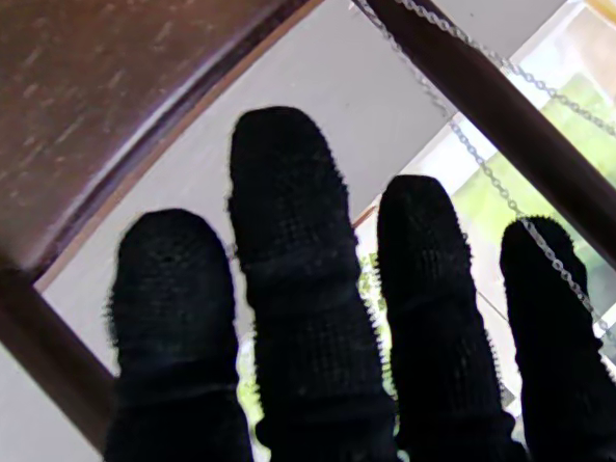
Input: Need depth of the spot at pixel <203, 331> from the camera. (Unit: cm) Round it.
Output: 10 cm.
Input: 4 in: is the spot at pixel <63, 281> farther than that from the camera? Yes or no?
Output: yes
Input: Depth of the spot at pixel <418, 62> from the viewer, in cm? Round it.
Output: 15 cm or so.
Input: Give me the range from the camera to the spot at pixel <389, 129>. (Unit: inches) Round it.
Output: Maybe 14 in.
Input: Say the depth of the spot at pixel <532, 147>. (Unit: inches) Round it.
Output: Close to 5 in.
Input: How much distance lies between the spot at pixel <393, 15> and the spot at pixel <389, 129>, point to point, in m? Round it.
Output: Looks like 0.22 m.
